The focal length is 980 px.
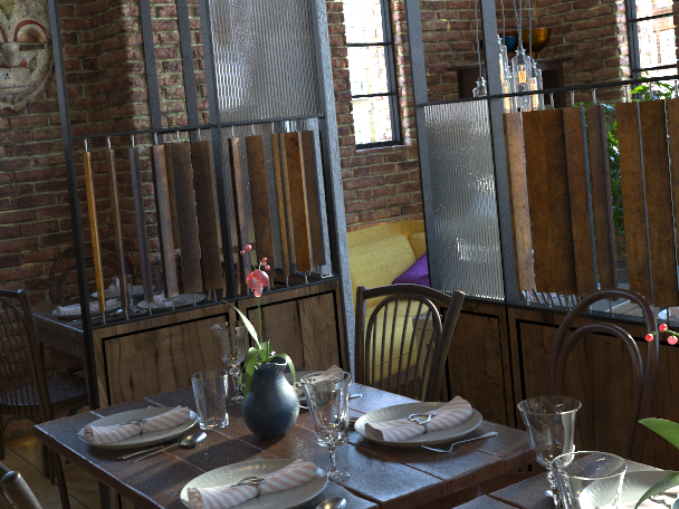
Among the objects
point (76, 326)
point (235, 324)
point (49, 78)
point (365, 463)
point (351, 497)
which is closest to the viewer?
point (351, 497)

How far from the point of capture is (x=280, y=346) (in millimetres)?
3475

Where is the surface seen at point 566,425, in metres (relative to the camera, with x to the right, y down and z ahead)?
(0.35, 0.26, 1.55)

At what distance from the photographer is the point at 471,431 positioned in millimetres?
2089

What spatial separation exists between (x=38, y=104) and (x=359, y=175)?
1944mm

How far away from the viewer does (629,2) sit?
19.9ft

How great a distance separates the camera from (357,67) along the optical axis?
591 cm

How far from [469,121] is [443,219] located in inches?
13.1

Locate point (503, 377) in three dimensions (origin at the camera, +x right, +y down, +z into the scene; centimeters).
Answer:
(48, 36, 291)

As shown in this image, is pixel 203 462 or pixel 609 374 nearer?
pixel 203 462

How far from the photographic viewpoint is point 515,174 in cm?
274

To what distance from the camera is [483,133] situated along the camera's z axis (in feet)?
9.35

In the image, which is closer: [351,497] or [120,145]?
[351,497]

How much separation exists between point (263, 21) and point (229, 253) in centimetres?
81

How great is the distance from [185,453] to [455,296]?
0.90 m

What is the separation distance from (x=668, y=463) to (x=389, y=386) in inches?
29.4

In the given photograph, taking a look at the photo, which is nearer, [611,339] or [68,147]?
[611,339]

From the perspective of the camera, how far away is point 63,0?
4723mm

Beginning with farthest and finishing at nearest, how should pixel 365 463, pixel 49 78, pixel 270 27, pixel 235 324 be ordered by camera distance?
pixel 49 78 → pixel 270 27 → pixel 235 324 → pixel 365 463

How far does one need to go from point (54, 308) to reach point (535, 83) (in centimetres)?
229

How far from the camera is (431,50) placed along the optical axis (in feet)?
19.9

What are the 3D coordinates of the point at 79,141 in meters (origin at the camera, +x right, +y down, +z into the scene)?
(-1.29, -0.56, 4.82)

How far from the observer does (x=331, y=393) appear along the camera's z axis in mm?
1835
